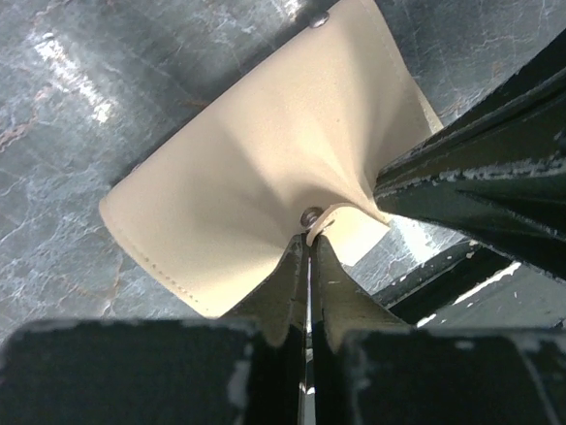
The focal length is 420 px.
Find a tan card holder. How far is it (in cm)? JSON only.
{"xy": [257, 173], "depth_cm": 13.7}
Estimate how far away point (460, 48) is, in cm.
15.1
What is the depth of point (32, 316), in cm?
15.3
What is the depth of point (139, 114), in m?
0.132
